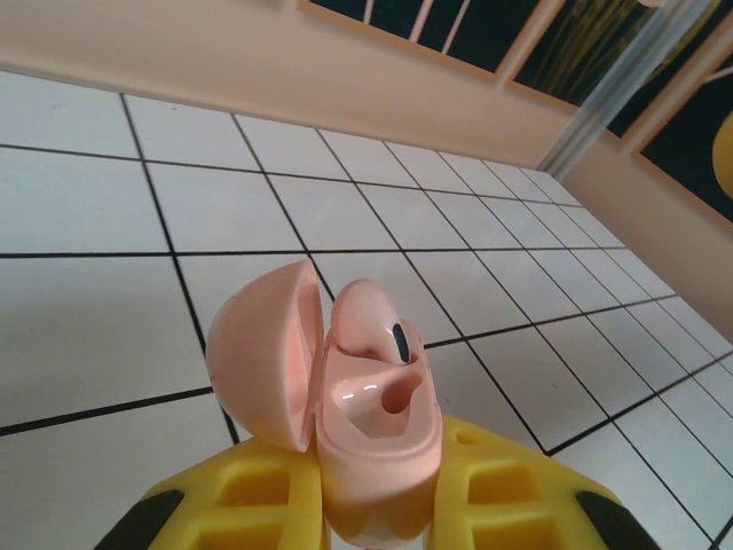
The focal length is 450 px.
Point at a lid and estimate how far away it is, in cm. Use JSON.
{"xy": [266, 335], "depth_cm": 6.7}
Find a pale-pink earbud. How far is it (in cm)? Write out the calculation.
Pixel: (364, 321)
Opposite edges: (351, 283), (376, 358)
Size in pixels = √((376 - 351)² + (358 - 283)²) = 79 px
Real size ≈ 1.5 cm
Distance from the camera = focal length · real size / size in pixels = 450 · 1.5 / 79 = 8.5 cm
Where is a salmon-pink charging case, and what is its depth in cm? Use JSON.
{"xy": [283, 383], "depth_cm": 6.3}
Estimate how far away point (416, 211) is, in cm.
48.0
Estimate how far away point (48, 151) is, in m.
0.303
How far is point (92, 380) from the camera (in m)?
0.211
